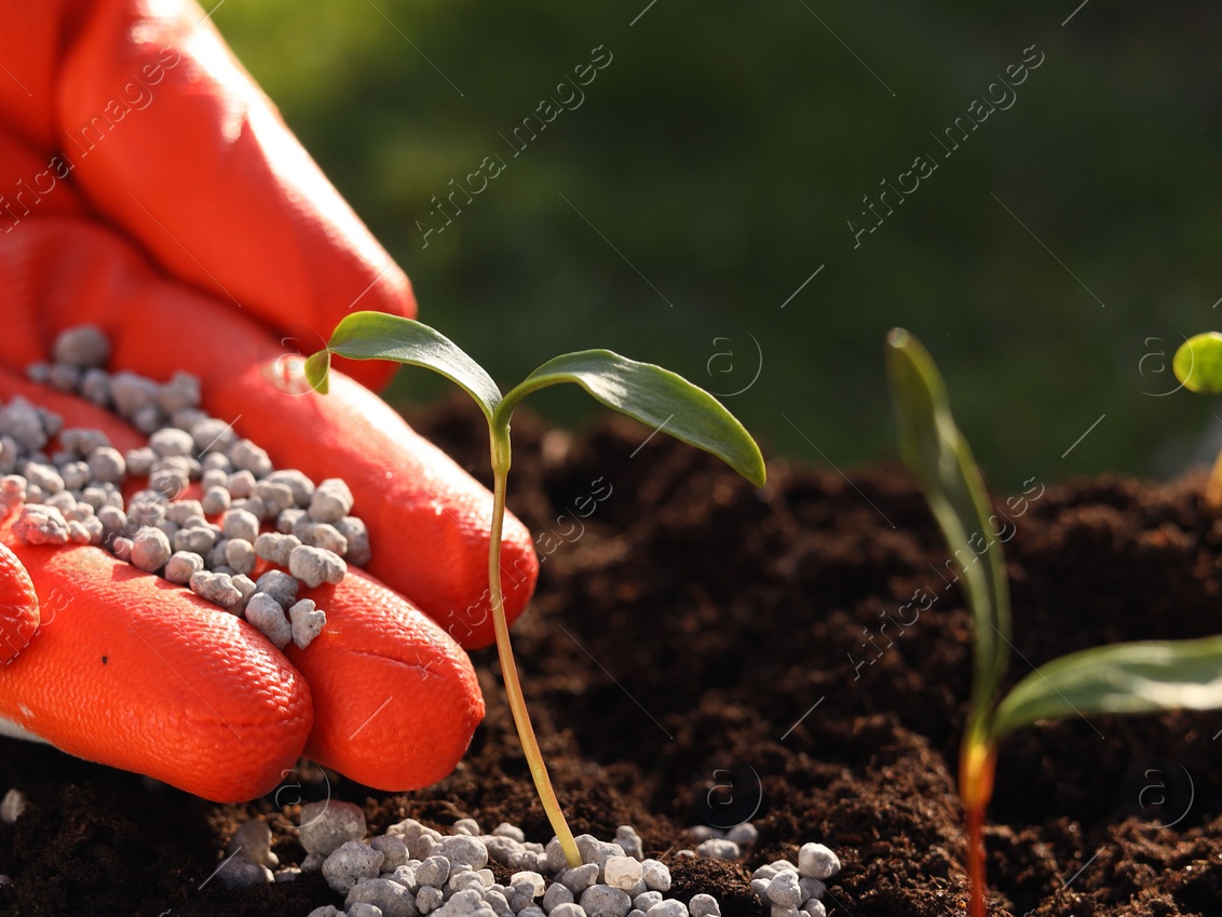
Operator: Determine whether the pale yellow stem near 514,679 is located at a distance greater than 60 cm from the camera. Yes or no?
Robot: No.
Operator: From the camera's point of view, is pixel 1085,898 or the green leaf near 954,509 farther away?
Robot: Pixel 1085,898.
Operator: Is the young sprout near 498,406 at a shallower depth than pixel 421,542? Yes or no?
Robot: Yes.
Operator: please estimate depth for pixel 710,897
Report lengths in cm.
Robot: 24.4 cm.
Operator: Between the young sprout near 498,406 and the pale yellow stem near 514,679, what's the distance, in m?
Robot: 0.035 m.
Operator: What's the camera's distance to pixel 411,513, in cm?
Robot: 26.0 cm.
